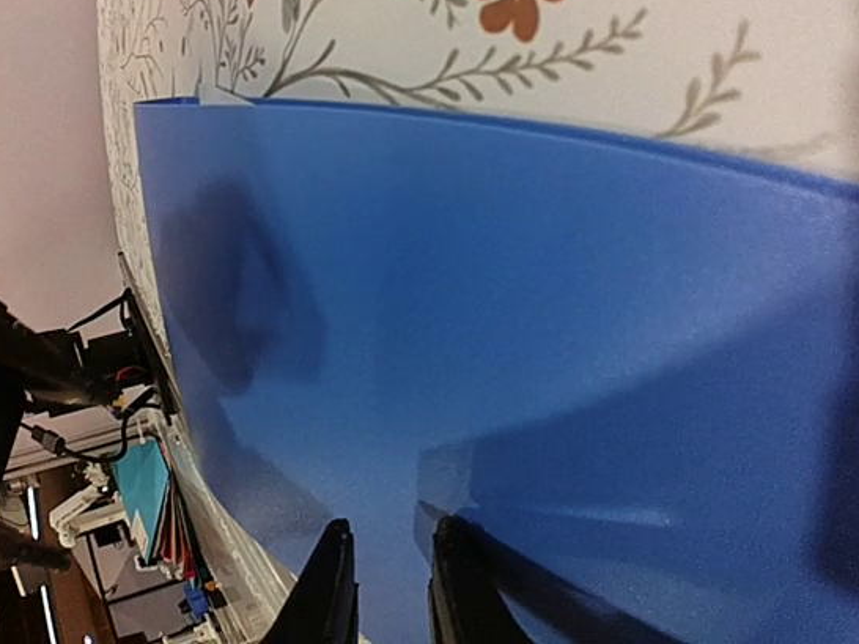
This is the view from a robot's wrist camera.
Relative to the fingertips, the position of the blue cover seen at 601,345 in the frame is higher.
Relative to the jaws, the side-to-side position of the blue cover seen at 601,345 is 2.3 cm right.
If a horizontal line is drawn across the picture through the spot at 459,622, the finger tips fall above it.
